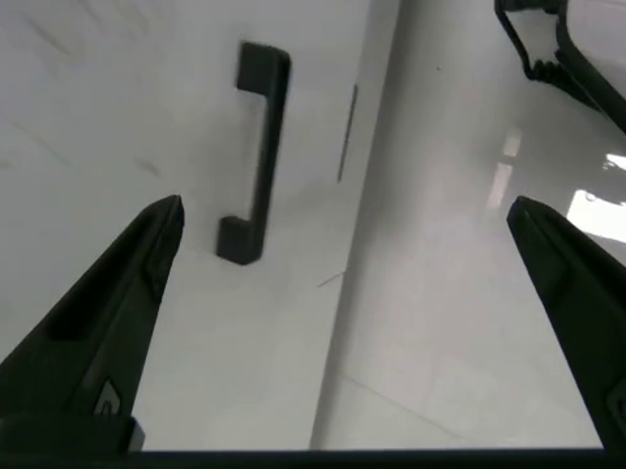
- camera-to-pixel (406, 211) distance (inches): 24.6
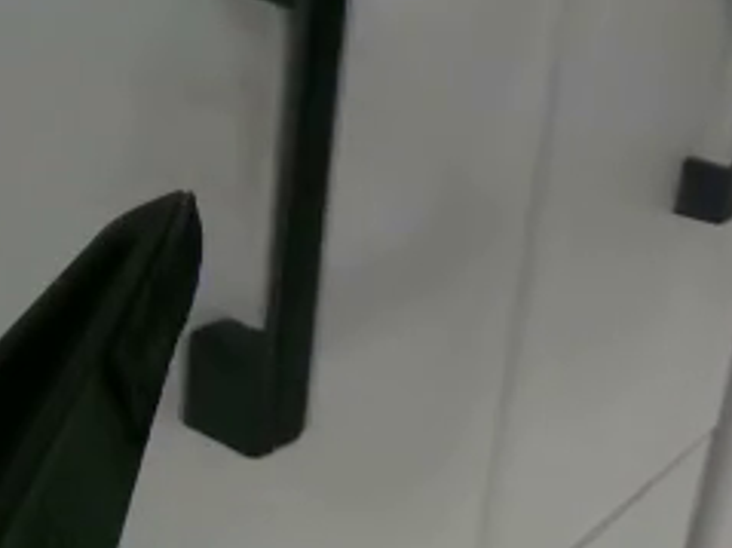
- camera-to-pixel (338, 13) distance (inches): 6.8
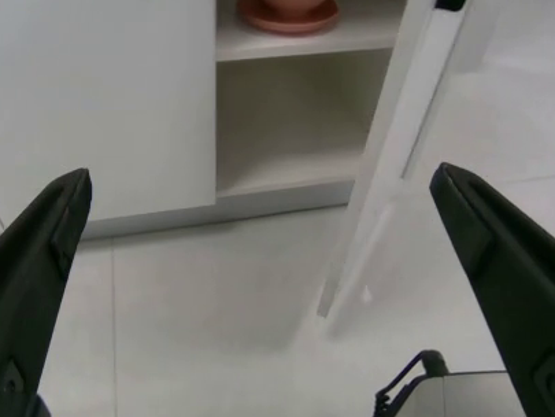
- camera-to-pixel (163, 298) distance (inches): 32.2
